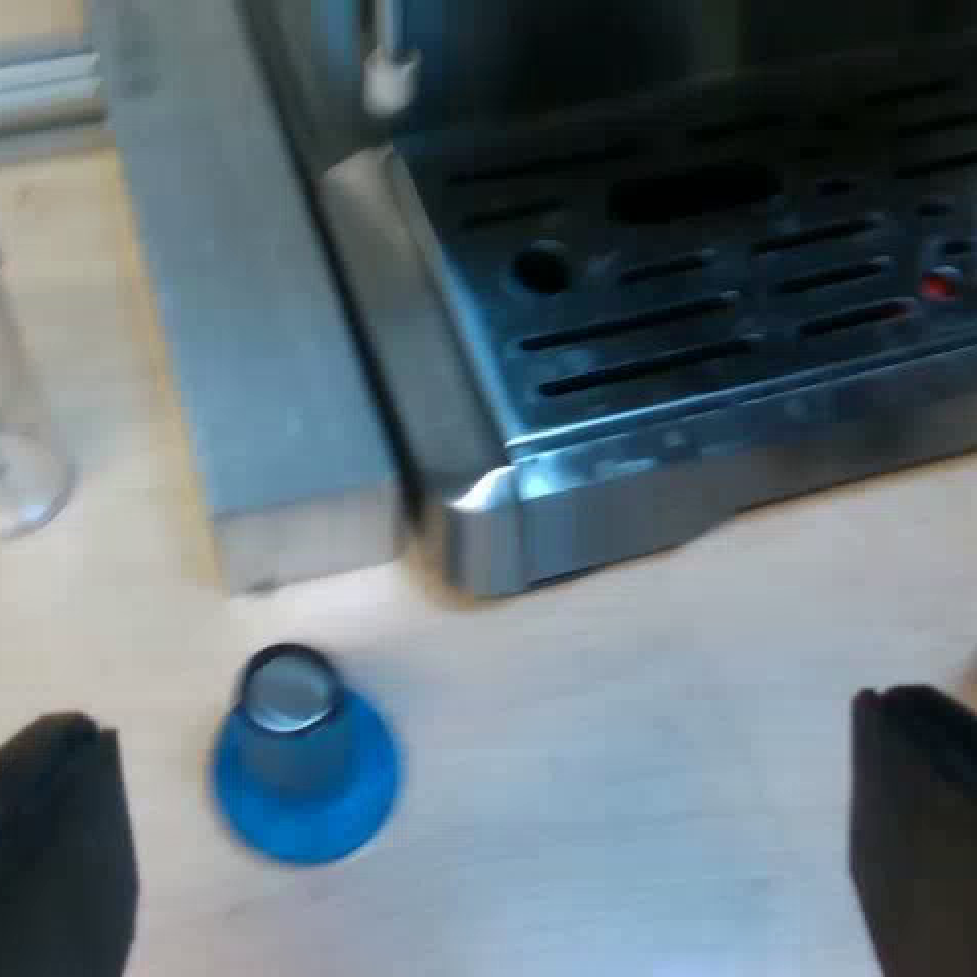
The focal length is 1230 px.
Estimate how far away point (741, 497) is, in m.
0.356
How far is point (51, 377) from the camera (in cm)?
39.0
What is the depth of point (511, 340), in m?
0.339
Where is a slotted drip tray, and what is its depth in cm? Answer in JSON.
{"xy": [701, 249], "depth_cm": 36.0}
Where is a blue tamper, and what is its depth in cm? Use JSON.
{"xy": [304, 764], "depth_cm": 28.6}
